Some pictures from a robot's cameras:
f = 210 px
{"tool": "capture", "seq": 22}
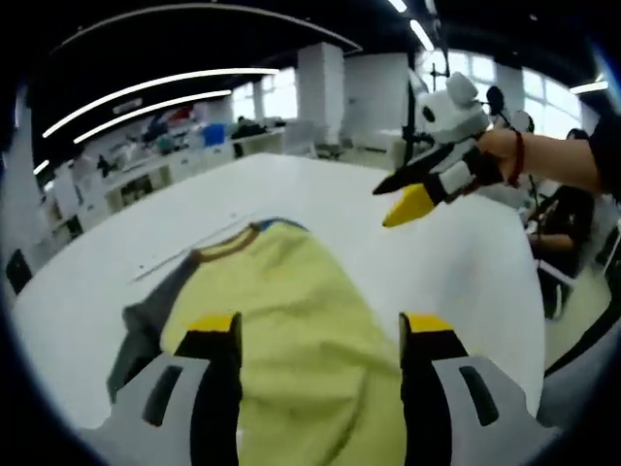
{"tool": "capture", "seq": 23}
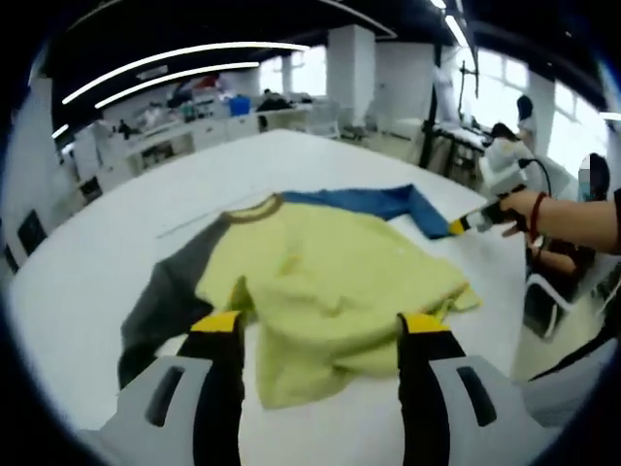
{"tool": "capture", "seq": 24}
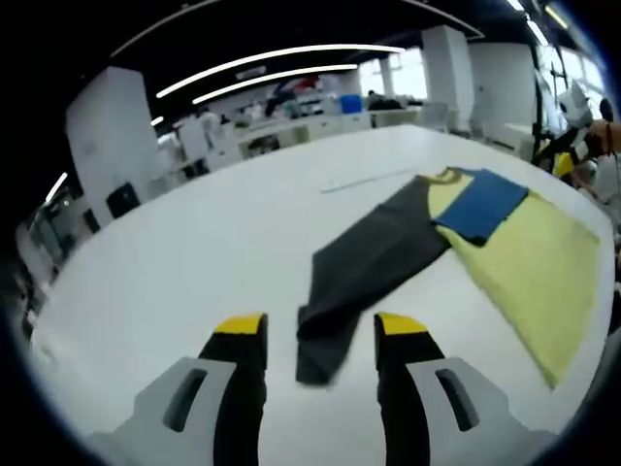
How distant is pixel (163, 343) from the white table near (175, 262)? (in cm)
~17.9 cm
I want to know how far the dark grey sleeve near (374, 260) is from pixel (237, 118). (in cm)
~616.1 cm
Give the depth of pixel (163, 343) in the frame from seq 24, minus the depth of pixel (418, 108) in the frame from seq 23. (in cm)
-331.9 cm
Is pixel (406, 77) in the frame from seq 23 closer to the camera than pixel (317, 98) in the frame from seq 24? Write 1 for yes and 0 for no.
1
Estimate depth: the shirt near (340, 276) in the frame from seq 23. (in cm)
~26.1 cm
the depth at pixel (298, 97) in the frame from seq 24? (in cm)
~507.0 cm
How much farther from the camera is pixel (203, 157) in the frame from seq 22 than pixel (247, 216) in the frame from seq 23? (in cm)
153.2 cm
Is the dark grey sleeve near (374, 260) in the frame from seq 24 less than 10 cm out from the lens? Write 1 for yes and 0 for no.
0
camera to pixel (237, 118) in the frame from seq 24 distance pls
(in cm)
~497.5 cm
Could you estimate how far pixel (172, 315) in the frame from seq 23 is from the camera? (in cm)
~18.7 cm
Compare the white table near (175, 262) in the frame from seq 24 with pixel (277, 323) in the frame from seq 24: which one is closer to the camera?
pixel (277, 323) in the frame from seq 24
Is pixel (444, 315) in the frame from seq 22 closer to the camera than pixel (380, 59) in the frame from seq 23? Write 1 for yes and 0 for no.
1
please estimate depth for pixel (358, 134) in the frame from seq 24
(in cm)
~91.8 cm
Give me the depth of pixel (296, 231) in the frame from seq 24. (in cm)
~32.6 cm
